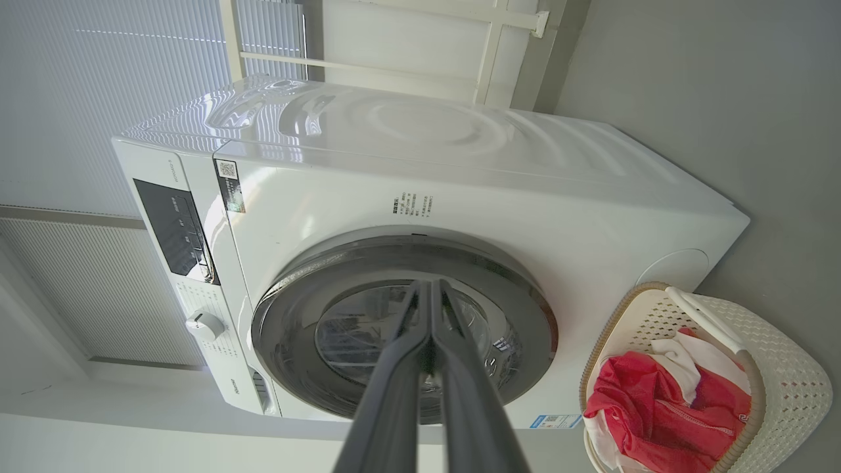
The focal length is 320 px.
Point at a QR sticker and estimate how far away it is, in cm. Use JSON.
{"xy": [229, 186], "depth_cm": 39.6}
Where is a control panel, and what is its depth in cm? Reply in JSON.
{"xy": [176, 229], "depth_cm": 43.9}
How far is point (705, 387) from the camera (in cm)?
42.5
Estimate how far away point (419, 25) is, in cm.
115.2
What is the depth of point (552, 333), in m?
0.497
